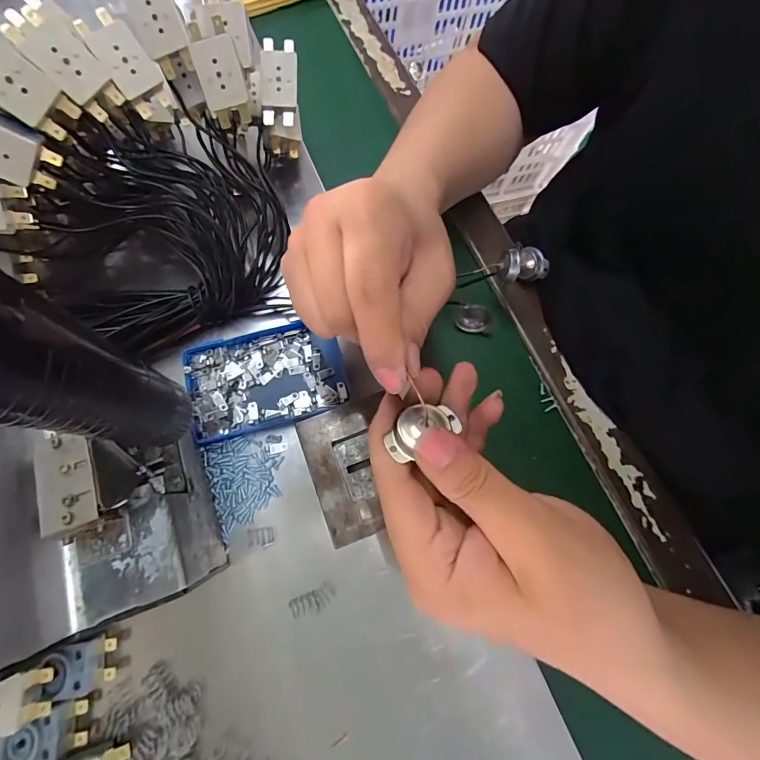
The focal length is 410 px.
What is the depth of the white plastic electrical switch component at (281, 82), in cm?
29.9
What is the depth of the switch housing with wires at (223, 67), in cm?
25.7
